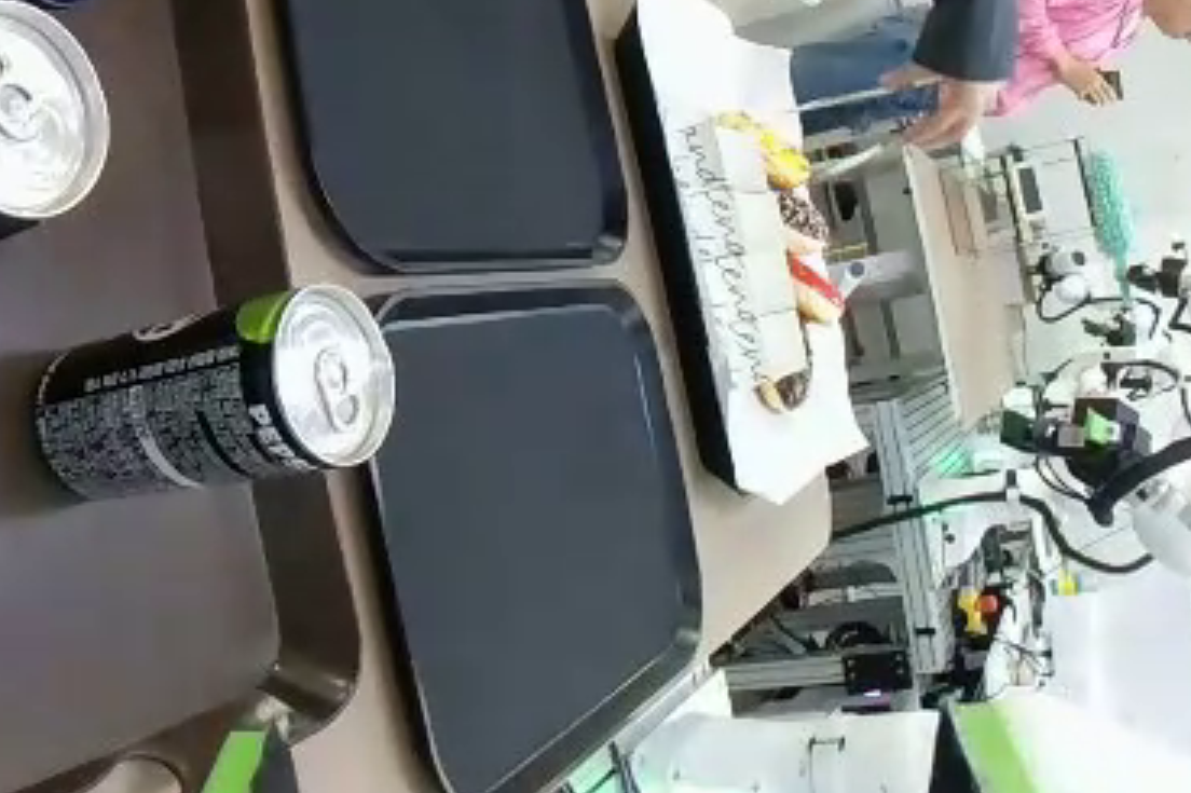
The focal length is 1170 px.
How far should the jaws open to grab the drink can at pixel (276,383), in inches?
I'd put it at 1.9 in.
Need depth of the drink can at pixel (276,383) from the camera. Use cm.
That's 29.8 cm.
